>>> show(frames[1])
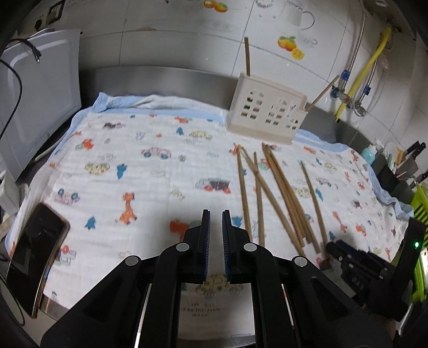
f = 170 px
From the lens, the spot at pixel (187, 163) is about 0.276 m away.
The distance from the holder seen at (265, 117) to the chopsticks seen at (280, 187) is 0.175 m.
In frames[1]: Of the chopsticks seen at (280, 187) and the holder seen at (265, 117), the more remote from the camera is the holder.
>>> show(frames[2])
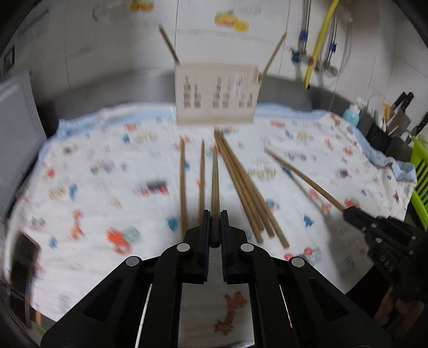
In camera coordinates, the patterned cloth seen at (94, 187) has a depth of 0.211 m.
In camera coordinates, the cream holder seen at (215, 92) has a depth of 0.317 m.
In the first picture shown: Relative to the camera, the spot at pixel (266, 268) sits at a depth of 0.058 m.
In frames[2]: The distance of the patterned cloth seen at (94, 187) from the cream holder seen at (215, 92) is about 0.293 m.
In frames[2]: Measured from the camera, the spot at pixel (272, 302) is 0.041 m away.
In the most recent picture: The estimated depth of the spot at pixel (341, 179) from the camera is 0.273 m.
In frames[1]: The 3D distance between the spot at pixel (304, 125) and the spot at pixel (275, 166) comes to 0.323 m.
